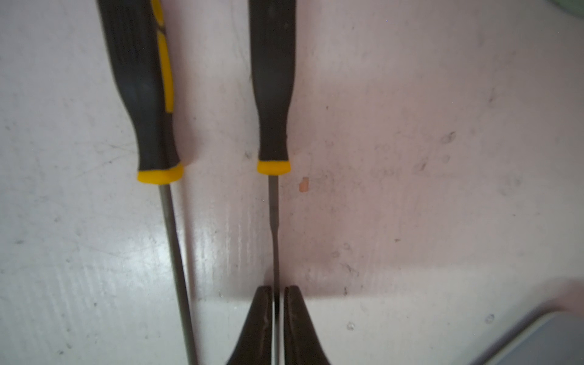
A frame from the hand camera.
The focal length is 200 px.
Question: Give me the range from the camera to the spot at (189, 225).
Answer: 3.5 inches

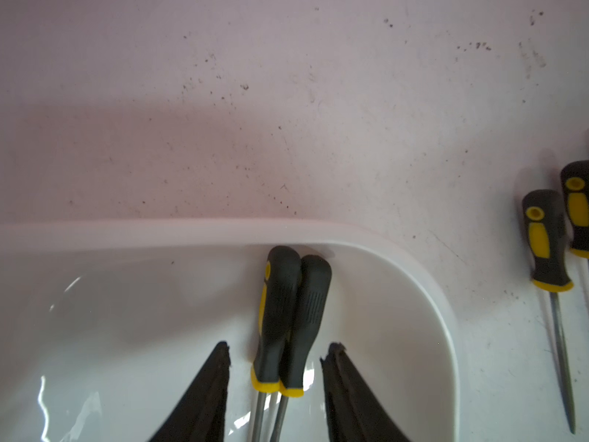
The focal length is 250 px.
Question: Give me the range from the camera to the spot at (295, 31).
Answer: 5.0 inches

